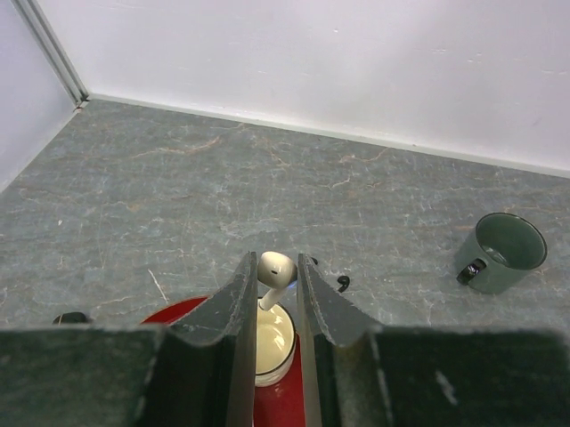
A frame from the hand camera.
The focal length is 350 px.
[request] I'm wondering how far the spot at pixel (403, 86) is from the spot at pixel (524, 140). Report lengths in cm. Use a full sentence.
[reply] The distance separating the spot at pixel (524, 140) and the spot at pixel (403, 86) is roughly 25.0 cm.
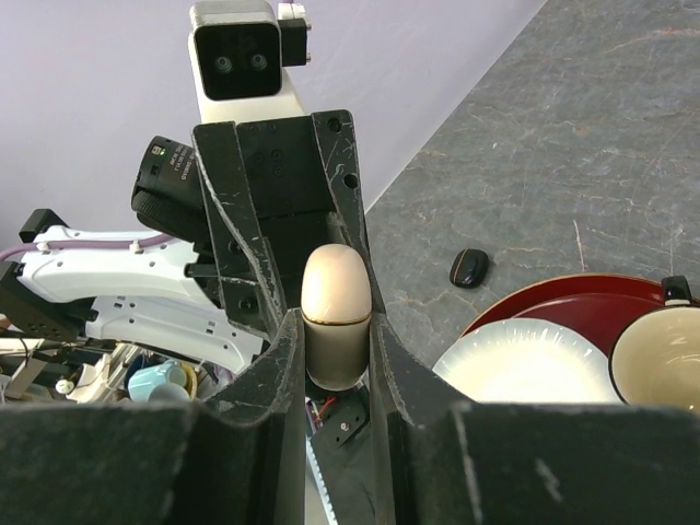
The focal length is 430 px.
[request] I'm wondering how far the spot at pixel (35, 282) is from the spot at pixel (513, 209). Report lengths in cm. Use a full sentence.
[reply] The distance separating the spot at pixel (513, 209) and the spot at pixel (35, 282) is roughly 53.8 cm.
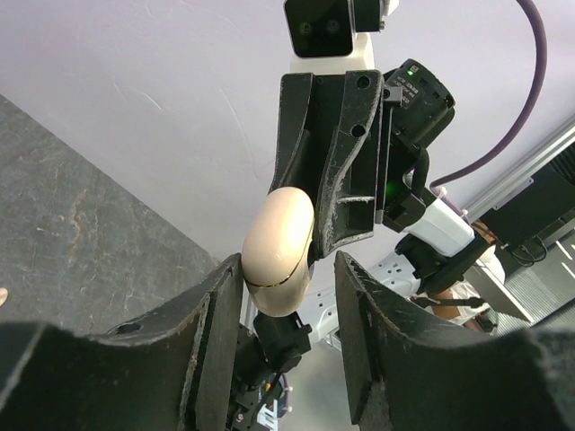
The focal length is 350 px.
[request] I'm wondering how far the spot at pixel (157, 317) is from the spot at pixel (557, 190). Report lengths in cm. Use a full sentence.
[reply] The distance separating the spot at pixel (557, 190) and the spot at pixel (157, 317) is roughly 103.3 cm.
